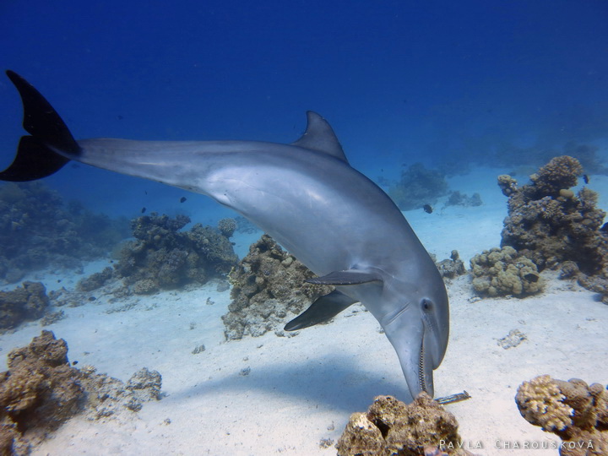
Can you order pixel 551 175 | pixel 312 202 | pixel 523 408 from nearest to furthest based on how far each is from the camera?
pixel 523 408 < pixel 312 202 < pixel 551 175

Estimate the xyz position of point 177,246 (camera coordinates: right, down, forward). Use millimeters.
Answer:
(-5270, 758, 11961)

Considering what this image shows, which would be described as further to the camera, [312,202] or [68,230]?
[68,230]

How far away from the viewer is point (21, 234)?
61.2 feet

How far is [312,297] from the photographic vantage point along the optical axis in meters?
6.29

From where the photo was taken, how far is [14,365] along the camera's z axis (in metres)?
3.77

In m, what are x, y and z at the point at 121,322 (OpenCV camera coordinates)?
(-5.70, 2.93, 8.93)

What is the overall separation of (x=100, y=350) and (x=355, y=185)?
8.13 metres

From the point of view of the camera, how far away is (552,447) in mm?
2578

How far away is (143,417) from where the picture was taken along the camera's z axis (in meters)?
3.98

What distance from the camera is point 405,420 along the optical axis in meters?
1.52

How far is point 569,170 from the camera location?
22.7ft

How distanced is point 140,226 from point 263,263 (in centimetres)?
825

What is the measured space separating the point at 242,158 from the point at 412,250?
6.23 ft

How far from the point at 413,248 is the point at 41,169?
157 inches

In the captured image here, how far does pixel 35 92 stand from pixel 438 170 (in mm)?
37944

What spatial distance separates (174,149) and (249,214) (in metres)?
1.06

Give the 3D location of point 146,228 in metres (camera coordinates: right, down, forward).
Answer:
(-6.71, 0.02, 12.20)

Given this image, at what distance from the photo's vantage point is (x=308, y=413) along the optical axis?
3699 mm

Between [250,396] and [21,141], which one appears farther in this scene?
[250,396]

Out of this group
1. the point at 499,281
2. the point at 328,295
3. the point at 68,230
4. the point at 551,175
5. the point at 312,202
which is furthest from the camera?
the point at 68,230

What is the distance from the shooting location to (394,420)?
1.56 meters

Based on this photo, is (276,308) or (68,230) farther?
(68,230)
